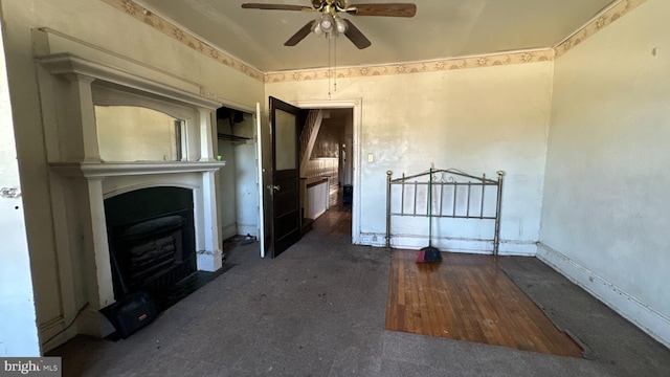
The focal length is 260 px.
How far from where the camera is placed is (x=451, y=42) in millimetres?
2854

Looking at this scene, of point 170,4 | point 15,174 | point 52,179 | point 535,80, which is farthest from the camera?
point 535,80

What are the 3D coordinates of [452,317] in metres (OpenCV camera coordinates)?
(0.93, 1.02, 2.07)

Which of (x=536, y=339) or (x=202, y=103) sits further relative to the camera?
(x=202, y=103)

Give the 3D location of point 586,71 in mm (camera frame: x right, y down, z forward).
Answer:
(2404, -1114, 2506)

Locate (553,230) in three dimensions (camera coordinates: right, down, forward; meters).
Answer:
(2.49, 0.48, 3.00)

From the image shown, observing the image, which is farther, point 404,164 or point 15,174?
point 404,164

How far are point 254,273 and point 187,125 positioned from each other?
1.67m

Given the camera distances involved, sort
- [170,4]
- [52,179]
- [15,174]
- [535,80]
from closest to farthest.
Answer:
1. [15,174]
2. [52,179]
3. [170,4]
4. [535,80]

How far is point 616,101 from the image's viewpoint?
215cm

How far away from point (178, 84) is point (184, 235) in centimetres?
148

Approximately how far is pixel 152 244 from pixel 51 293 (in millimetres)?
687

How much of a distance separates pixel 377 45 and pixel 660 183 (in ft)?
8.60

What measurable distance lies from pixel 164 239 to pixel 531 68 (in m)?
4.38

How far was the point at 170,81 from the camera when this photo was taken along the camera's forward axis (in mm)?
2410

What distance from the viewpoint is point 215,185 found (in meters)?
2.96

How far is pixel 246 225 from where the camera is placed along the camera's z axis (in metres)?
4.11

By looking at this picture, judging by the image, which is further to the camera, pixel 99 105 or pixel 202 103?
pixel 202 103

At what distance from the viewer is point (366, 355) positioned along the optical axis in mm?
1674

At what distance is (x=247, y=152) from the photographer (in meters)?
4.01

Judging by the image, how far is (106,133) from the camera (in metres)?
2.01

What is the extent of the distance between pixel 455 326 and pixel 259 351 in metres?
1.43

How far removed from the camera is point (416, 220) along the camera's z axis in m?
3.61
